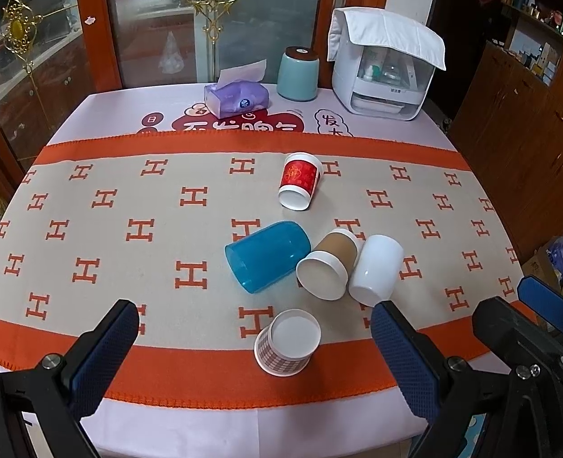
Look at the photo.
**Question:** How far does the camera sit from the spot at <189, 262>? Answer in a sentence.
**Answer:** From where the picture was taken, the spot at <189, 262> is about 38 centimeters away.

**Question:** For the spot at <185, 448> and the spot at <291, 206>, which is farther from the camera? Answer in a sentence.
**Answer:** Between the spot at <185, 448> and the spot at <291, 206>, the greater distance from the camera belongs to the spot at <291, 206>.

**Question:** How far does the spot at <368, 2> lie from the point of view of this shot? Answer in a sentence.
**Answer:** The spot at <368, 2> lies at roughly 55 centimeters from the camera.

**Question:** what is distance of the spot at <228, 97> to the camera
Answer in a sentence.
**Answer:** Looking through the camera, the spot at <228, 97> is about 57 centimeters away.

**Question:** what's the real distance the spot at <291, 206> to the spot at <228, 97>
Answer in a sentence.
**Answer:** The 3D distance between the spot at <291, 206> and the spot at <228, 97> comes to 31 centimeters.

